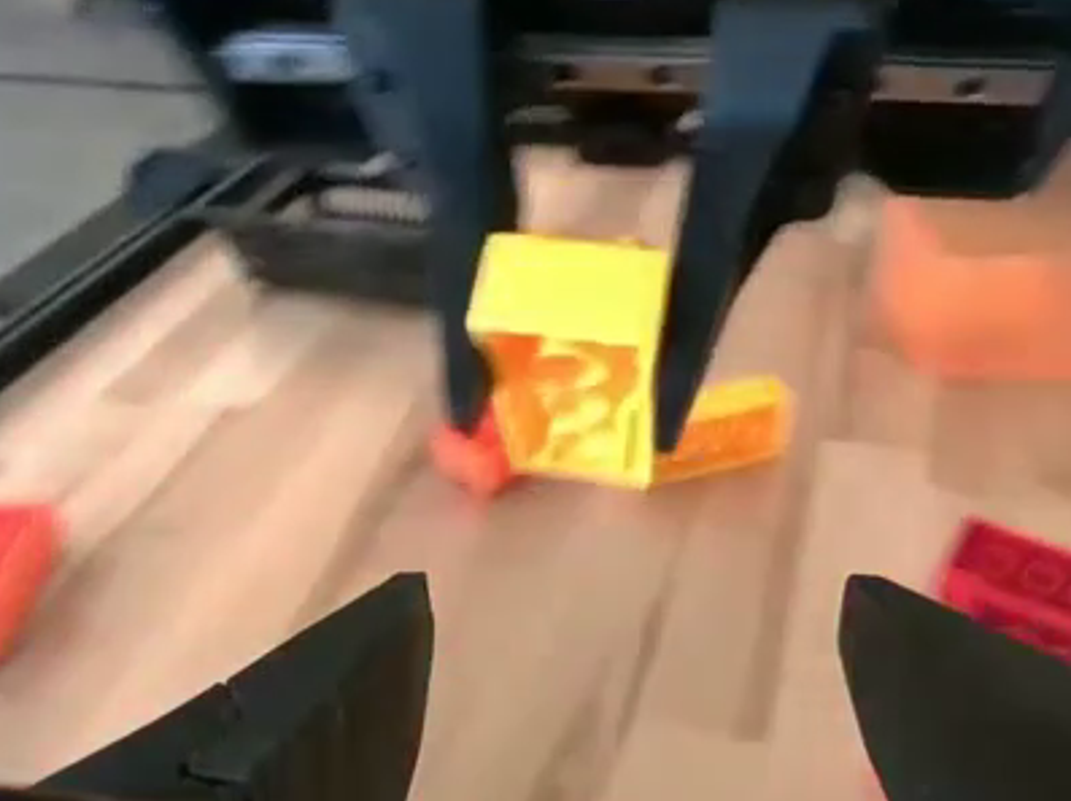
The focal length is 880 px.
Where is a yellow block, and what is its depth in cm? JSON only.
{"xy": [567, 303], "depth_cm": 14.4}
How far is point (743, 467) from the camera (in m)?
0.373
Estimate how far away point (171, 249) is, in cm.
54.4
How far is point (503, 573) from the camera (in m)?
0.338
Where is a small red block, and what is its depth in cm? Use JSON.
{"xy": [1012, 570], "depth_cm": 29.3}
